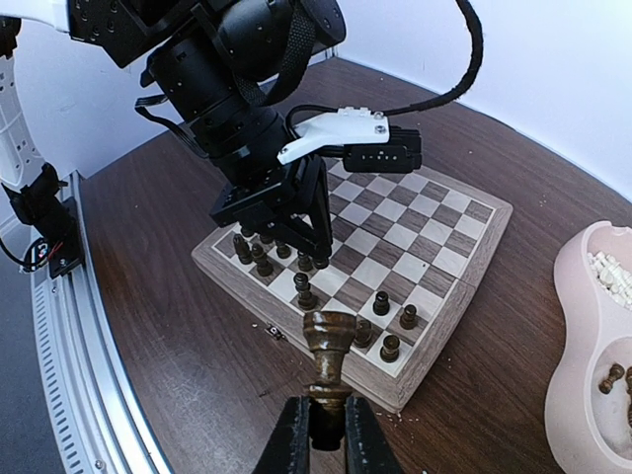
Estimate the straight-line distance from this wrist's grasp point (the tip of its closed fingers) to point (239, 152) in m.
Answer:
0.165

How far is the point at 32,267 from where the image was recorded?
0.397 m

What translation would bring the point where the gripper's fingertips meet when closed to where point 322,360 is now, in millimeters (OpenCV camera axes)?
(-1, -16, 4)

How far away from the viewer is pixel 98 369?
0.308 meters

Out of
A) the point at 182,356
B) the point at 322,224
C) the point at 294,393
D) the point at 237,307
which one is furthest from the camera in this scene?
the point at 237,307

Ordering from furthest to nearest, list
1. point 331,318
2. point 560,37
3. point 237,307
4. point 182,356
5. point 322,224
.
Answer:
1. point 560,37
2. point 237,307
3. point 182,356
4. point 322,224
5. point 331,318

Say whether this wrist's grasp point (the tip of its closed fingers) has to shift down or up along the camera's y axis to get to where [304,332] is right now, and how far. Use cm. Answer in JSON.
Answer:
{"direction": "up", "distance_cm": 2.4}

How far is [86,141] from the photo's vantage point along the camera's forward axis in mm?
587

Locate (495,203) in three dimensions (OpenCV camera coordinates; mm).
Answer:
(219, -37, 380)

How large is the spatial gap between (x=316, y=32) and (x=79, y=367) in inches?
16.58

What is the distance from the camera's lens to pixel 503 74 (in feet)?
1.666

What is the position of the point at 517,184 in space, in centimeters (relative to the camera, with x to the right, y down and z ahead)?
(29.2, -7.3, 43.3)

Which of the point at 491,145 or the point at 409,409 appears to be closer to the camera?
the point at 409,409

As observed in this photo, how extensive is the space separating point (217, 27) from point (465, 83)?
14.3 cm

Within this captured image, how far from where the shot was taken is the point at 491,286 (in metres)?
0.334

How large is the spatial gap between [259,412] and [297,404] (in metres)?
0.231

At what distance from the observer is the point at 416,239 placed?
35.6 cm

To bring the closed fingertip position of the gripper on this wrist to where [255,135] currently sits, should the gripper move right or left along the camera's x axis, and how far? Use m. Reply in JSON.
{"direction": "left", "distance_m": 0.043}

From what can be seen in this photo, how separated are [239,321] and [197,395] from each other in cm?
9.1

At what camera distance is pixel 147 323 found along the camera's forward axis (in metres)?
0.347

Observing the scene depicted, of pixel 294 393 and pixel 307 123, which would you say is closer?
pixel 307 123

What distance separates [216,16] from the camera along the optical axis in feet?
0.490

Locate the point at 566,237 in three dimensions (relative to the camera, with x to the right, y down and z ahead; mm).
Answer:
(326, 5, 362)

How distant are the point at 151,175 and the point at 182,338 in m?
0.339

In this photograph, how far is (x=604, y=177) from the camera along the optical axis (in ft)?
1.432

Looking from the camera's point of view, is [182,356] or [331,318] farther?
[182,356]

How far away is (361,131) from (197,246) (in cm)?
26.4
